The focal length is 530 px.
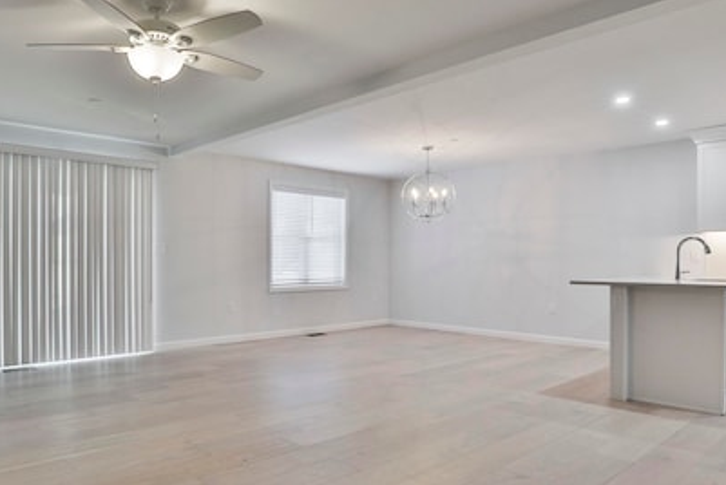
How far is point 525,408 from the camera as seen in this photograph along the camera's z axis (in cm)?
412

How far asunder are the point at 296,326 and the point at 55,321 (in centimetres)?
352

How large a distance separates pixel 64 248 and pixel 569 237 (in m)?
6.35

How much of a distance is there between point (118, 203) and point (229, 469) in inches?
167

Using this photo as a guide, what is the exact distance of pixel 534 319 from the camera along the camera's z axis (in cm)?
779

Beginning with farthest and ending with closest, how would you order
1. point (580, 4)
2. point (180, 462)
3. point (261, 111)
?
point (261, 111), point (580, 4), point (180, 462)

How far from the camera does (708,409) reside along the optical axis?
4.24 meters

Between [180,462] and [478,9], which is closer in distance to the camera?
[180,462]

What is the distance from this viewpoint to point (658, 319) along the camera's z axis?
4558mm

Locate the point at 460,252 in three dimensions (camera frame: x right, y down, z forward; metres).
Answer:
(1.46, 0.18, 8.61)

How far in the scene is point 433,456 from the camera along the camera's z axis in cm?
300

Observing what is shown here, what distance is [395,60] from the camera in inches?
156

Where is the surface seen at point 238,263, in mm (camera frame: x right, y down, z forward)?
(-1758, 296, 7201)

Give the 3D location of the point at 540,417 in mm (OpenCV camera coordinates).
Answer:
(1209, 1232, 3894)

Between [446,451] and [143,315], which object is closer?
[446,451]

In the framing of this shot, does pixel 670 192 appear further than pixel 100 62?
Yes

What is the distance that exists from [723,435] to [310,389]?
2809 millimetres

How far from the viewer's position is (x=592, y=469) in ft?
9.70

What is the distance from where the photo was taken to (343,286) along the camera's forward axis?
8.73 metres

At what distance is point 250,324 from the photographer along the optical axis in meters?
7.34

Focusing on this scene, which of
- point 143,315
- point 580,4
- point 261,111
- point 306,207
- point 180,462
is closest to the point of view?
point 180,462

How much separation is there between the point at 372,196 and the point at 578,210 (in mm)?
3207

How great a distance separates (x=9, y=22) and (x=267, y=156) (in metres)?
4.40
